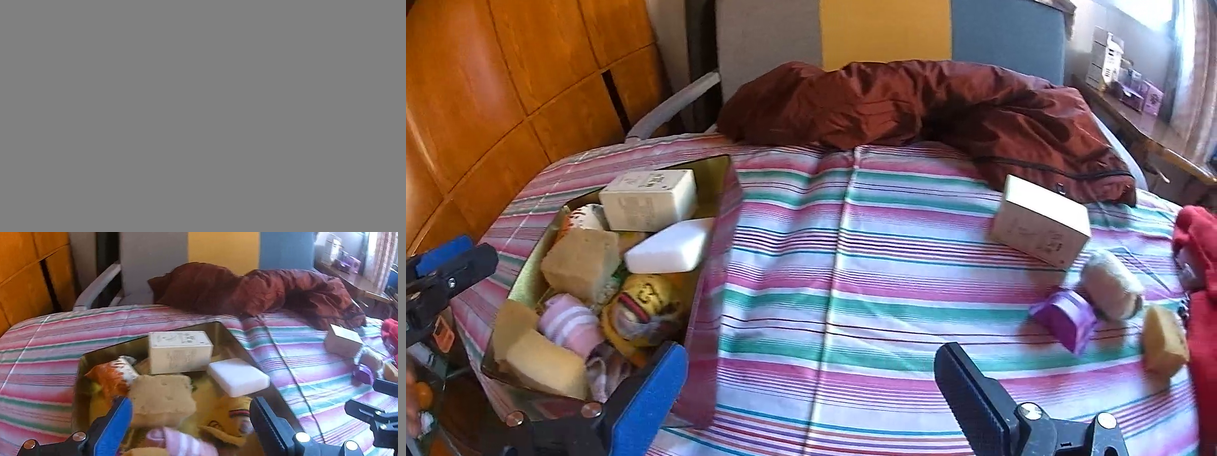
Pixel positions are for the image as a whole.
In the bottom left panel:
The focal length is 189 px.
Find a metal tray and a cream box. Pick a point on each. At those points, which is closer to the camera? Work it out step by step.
Metal tray: at (226, 335), depth ≈ 34.7 cm
Cream box: at (180, 355), depth ≈ 29.1 cm
Compare the depths: 29.1 < 34.7
Answer: cream box
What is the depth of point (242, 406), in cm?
21.6
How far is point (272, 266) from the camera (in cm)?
91.2
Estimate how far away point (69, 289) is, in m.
1.117
